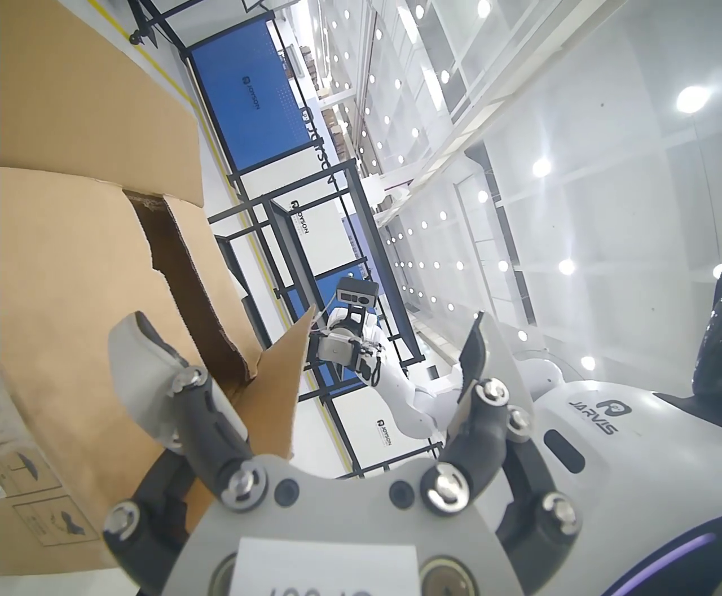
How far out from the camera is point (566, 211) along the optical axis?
3874 millimetres

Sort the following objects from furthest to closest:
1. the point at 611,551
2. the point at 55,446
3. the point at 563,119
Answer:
the point at 563,119, the point at 611,551, the point at 55,446

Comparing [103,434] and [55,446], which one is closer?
[55,446]

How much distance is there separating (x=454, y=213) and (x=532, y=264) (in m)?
1.967

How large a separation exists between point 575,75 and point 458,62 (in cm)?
169.8

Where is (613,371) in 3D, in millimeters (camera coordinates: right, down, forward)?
(4089, 1043, 3857)

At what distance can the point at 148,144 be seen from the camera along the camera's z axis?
247 mm

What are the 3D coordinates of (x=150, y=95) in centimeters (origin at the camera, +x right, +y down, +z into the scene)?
(-18.8, -20.1, 24.4)

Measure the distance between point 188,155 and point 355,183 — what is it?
73.1cm

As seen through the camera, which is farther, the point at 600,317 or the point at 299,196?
the point at 600,317

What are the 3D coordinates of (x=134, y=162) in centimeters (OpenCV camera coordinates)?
(-18.8, -12.6, 23.0)

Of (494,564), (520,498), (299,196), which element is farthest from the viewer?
(299,196)

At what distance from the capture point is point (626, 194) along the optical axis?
323.4 cm

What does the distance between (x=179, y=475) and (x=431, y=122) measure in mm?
6045

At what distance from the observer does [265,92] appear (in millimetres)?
2877

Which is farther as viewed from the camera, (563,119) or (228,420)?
(563,119)

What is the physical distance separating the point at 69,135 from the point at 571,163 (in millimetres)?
5297

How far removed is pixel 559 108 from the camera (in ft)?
12.007

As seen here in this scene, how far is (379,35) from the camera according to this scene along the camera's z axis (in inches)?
171.38

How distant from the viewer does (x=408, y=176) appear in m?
5.570

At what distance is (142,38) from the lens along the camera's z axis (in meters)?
1.954

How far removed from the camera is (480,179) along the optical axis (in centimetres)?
511.1

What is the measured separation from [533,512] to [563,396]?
1.339 ft
